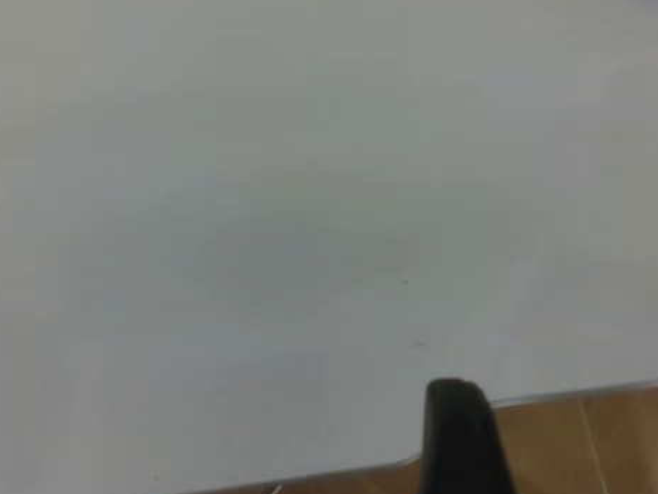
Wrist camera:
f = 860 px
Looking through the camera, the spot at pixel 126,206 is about 51.5 centimeters away.
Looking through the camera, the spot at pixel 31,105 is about 53.9 centimeters away.
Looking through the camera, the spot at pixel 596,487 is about 150.6 centimeters away.
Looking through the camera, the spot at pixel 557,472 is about 151.1 centimeters away.
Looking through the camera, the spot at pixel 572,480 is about 150.8 centimeters away.
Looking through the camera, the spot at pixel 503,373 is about 48.2 centimeters away.
